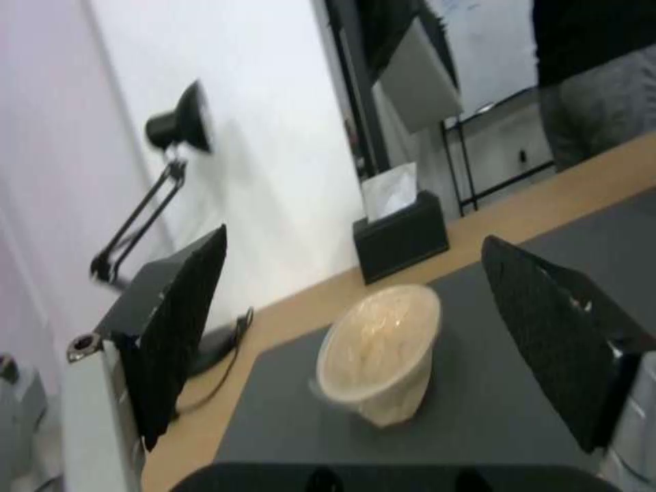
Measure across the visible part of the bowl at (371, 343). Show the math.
Real size ≈ 13.7 cm
Endpoints: (331, 327), (432, 368)
Apparent size = √((432 - 331)² + (368 - 327)²) = 109 px
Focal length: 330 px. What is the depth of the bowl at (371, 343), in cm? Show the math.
Distance = focal length · real size / apparent size = 330 · 13.7 / 109 = 41.5 cm
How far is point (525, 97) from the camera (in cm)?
266.5
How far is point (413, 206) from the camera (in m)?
0.731
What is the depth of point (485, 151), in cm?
273.9
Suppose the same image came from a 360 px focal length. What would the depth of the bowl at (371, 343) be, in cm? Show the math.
Distance = focal length · real size / apparent size = 360 · 13.7 / 109 = 45.2 cm
